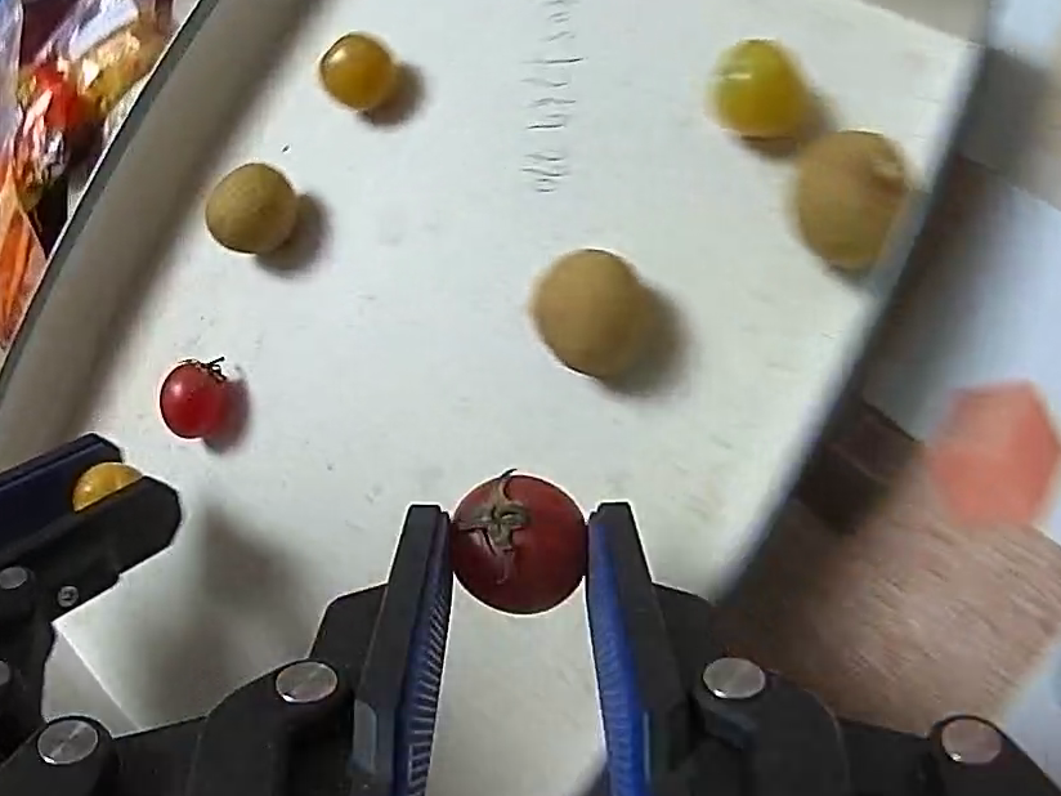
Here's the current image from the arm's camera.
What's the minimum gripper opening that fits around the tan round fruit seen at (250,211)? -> 25 mm.
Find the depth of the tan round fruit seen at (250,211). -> 200 mm.
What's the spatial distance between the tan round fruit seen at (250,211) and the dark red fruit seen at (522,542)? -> 129 mm.
